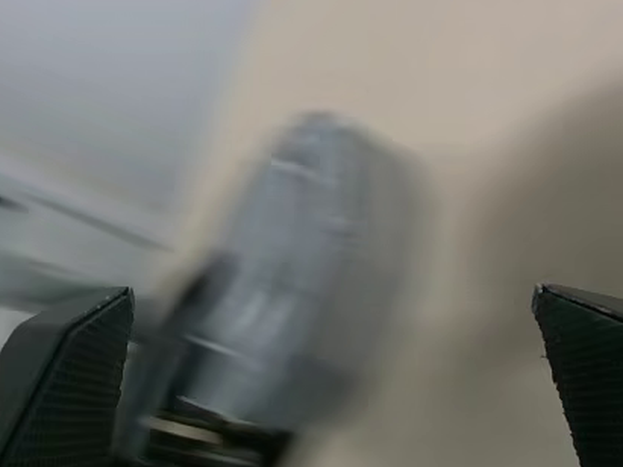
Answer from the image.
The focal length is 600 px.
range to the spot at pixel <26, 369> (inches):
2.6
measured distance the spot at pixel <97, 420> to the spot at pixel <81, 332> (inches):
0.5
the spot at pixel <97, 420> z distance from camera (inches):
3.1
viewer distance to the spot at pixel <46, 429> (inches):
2.5
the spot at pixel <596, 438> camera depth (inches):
3.4
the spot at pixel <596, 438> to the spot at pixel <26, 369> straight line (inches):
3.0
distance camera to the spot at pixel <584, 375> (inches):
3.6
